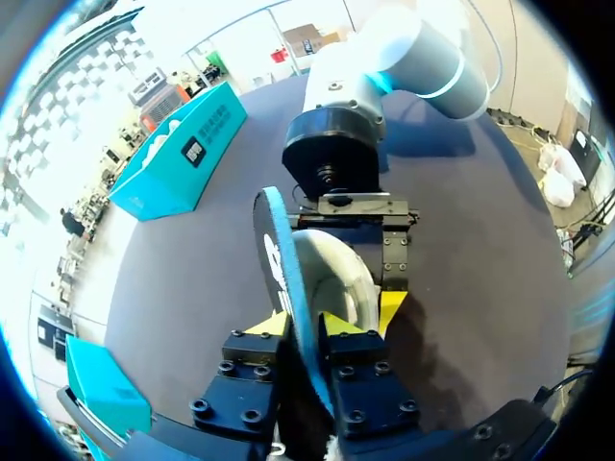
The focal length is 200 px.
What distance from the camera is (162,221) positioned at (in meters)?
0.40

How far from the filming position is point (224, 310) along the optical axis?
0.773 ft

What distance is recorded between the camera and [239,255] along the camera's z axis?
27.0cm

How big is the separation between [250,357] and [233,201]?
0.30 m

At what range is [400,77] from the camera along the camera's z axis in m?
0.16

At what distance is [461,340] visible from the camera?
0.441 feet

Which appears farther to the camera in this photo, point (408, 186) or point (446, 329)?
point (408, 186)

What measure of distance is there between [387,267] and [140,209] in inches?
21.63

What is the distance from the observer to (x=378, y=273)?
0.20m

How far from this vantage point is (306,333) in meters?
0.08

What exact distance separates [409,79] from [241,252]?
308 mm

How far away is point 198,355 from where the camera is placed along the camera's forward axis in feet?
0.70

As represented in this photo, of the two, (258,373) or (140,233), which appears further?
(140,233)

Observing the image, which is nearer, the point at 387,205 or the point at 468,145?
the point at 387,205

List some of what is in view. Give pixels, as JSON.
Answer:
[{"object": "blue insole", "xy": [277, 274]}]

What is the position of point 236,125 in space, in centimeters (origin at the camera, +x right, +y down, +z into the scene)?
(-19.0, -30.3, 47.9)

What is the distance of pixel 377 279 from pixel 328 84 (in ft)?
0.71

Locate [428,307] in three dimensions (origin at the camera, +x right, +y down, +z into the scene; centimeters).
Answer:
(12.0, 7.1, 16.5)
